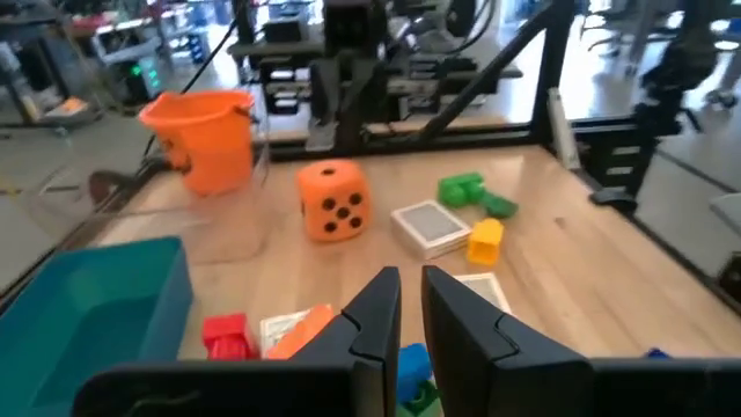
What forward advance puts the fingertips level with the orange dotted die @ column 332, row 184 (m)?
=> I'd say 0.331 m.
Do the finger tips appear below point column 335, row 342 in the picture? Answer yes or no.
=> No.
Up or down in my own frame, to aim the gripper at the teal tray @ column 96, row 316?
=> In the end effector's frame, the vertical direction toward the teal tray @ column 96, row 316 is down.
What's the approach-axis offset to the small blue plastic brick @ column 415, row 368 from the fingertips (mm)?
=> The small blue plastic brick @ column 415, row 368 is 112 mm ahead.
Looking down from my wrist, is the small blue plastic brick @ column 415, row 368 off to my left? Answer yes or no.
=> No.
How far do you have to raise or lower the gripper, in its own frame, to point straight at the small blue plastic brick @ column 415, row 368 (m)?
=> For the arm to point straight at the small blue plastic brick @ column 415, row 368, its up/down shift in the gripper's own frame is 0.137 m down.
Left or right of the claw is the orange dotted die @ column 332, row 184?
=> Left!
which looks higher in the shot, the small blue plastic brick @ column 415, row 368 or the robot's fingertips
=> The robot's fingertips are higher in the shot.
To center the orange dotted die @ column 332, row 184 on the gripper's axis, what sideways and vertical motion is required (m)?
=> The in-plane displacement from the gripper axis to the orange dotted die @ column 332, row 184 amounts to 0.059 m to the left and 0.065 m down.
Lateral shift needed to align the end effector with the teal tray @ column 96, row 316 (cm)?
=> Just about 29.7 cm to the left.
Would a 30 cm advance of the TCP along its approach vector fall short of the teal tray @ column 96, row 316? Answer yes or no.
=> No.
